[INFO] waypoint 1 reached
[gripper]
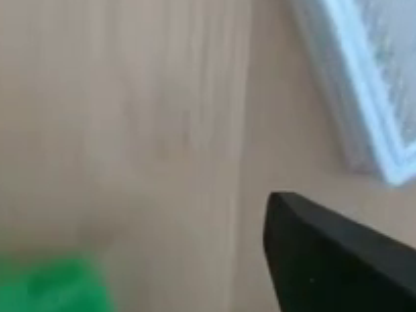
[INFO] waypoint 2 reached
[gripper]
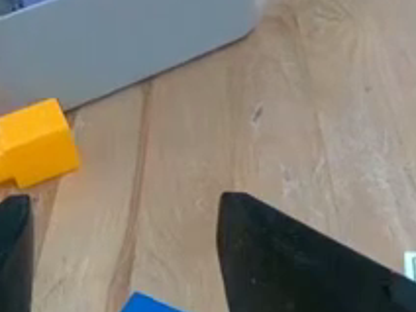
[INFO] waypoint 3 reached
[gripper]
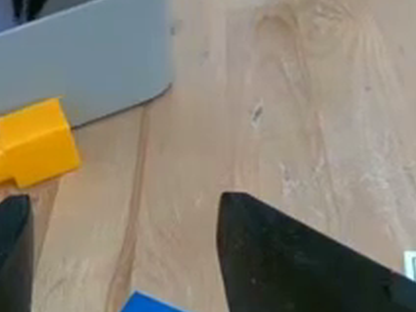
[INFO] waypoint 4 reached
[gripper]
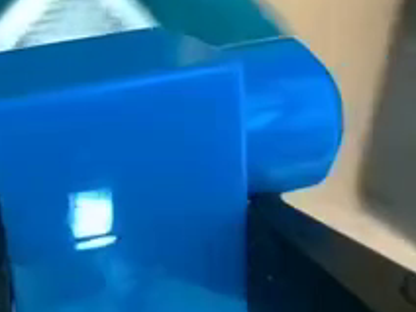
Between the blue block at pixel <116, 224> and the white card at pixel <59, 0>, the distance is 13.9 cm.
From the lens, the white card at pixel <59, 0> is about 21.2 cm away.
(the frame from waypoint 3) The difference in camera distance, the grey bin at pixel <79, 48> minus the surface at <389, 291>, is 26.2 cm.
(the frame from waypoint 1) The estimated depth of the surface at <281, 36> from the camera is 19.1 cm.
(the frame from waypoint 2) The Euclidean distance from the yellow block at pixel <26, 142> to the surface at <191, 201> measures 9.3 cm.
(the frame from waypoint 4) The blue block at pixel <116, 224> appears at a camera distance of 9.4 cm.
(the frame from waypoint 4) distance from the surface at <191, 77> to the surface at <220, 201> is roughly 2.0 cm
